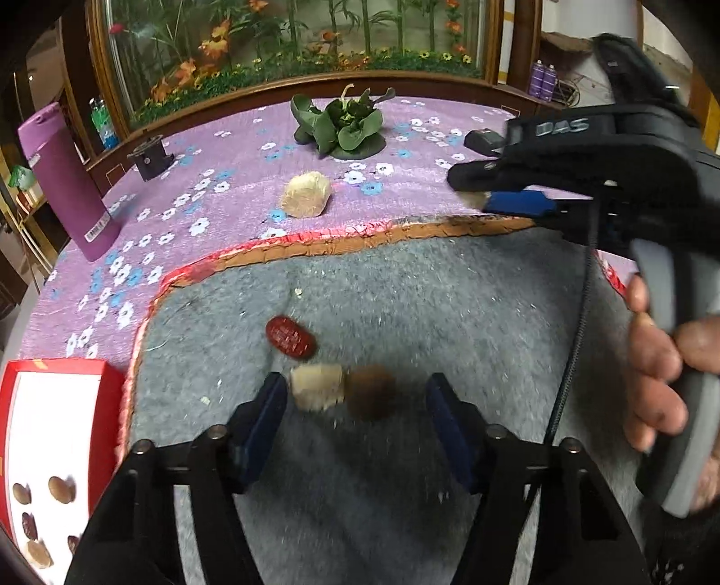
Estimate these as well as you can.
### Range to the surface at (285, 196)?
210 millimetres

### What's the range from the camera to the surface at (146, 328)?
158 millimetres

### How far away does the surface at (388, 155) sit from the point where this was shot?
300 millimetres

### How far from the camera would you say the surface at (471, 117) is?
403 millimetres

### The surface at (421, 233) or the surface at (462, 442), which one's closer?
The surface at (462, 442)

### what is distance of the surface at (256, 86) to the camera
849 millimetres

